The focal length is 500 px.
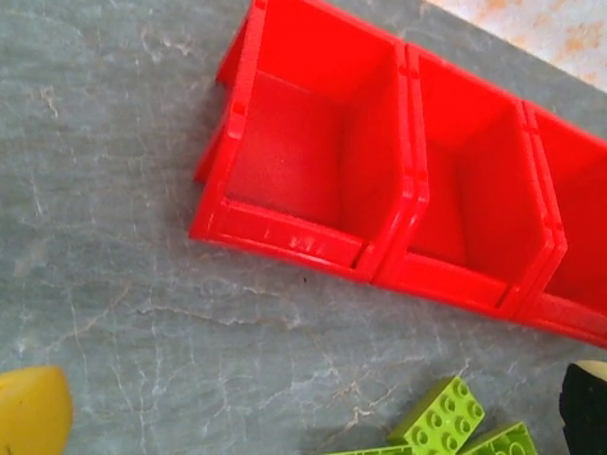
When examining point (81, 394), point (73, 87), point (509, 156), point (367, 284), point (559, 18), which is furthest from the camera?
point (559, 18)

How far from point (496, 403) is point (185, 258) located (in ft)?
0.812

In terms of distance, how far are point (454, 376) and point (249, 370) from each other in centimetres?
14.1

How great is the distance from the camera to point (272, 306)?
1.051ft

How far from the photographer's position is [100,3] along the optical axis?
35.4cm

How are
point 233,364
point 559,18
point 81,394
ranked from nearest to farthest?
point 81,394 → point 233,364 → point 559,18

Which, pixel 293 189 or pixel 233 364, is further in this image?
pixel 293 189

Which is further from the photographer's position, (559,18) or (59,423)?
(559,18)

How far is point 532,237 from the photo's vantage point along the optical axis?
35.9cm

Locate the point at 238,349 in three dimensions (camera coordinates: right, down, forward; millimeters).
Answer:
(-38, 71, 299)

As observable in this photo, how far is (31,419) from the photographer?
0.087 metres

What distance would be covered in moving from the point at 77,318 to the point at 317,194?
0.597ft

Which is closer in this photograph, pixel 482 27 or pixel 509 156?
pixel 509 156

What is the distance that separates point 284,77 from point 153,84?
10.5cm

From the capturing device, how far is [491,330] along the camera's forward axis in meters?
0.399

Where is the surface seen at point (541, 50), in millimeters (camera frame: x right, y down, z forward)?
(319, -238, 659)

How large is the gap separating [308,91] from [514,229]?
0.195 metres

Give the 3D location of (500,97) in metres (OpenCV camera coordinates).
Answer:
(0.161, -0.106, 0.404)

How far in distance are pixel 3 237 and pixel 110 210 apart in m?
0.057

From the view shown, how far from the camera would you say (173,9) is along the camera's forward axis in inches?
15.15

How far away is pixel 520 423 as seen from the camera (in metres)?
0.343

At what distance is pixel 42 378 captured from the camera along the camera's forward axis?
0.090 m

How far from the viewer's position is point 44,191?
0.283 m
